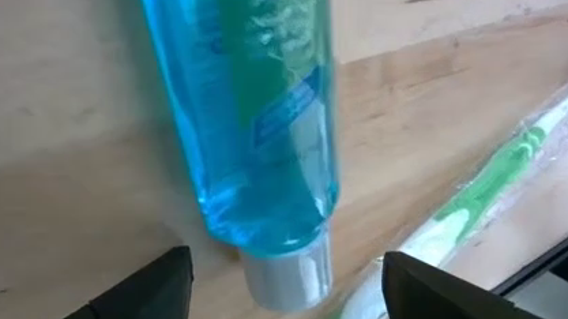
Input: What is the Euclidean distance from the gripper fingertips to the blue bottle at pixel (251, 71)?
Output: 2.1 in
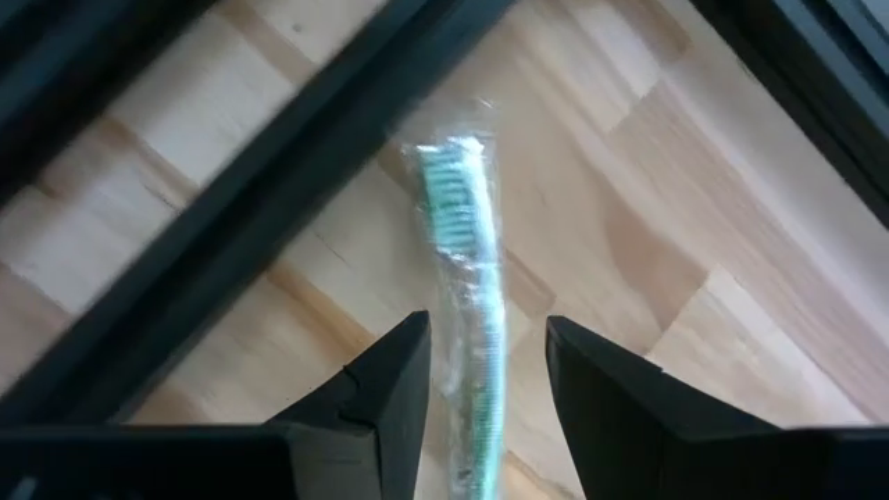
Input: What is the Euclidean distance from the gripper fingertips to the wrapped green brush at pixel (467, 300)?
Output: 0.6 in
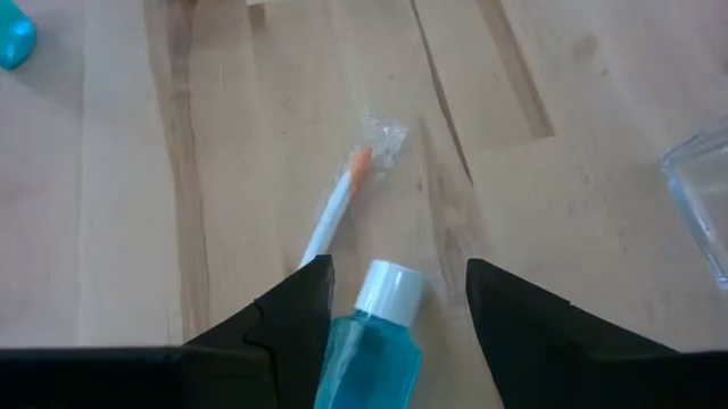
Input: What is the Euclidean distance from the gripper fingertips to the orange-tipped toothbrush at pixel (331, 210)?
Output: 2.1 in
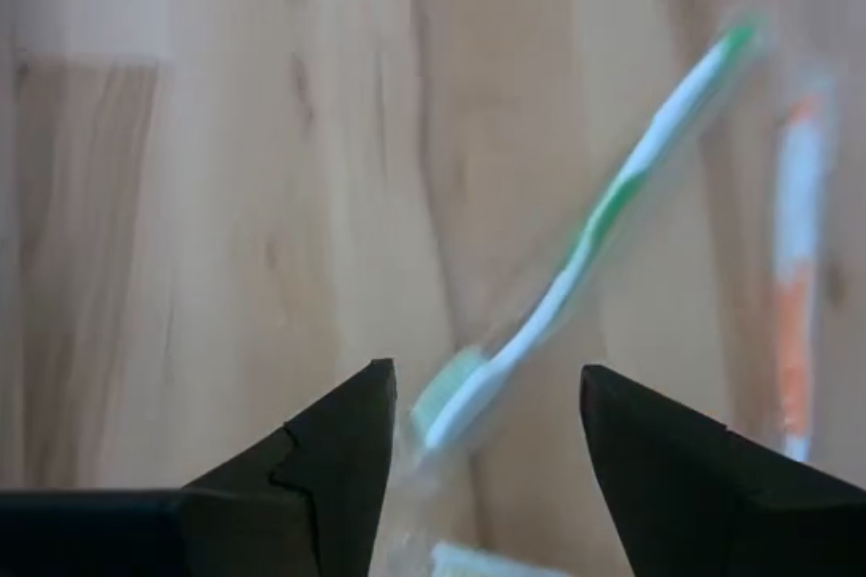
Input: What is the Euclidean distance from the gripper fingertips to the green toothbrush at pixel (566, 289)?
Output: 2.9 in
